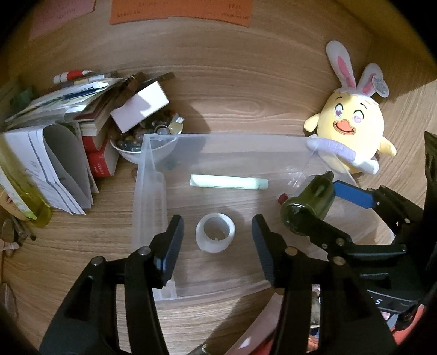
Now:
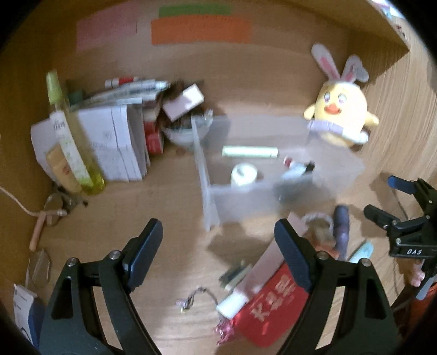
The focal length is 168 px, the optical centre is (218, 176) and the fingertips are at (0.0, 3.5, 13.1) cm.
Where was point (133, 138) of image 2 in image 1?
[62, 167]
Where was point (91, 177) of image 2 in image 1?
[31, 210]
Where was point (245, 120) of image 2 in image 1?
[225, 138]
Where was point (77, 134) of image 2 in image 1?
[8, 156]
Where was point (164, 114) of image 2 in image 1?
[114, 123]
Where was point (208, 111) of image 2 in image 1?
[177, 118]
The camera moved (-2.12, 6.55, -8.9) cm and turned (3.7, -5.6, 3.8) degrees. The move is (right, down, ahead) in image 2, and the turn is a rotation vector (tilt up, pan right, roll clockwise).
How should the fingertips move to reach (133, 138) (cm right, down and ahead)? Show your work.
Match in image 1: (62, 167)
Lens distortion: too large to triangulate
Depth by eye: about 21.8 cm
Right of the camera: about -12.3 cm
Down from the camera: about -5.6 cm
From the fingertips = (right, down, depth) - fingertips = (-12.3, -5.6, 21.8) - (0.0, 3.5, 13.1) = (-12.3, -9.1, 8.7) cm
Between the fingers? no
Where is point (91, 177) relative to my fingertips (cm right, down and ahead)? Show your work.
Match in image 1: (31, 210)
Lens distortion: too large to triangulate
Depth by eye: about 21.8 cm
Right of the camera: about -20.9 cm
Down from the camera: about 0.2 cm
From the fingertips = (right, down, depth) - fingertips = (-20.9, 0.2, 21.8) - (0.0, 3.5, 13.1) = (-20.9, -3.3, 8.7) cm
Between the fingers? no
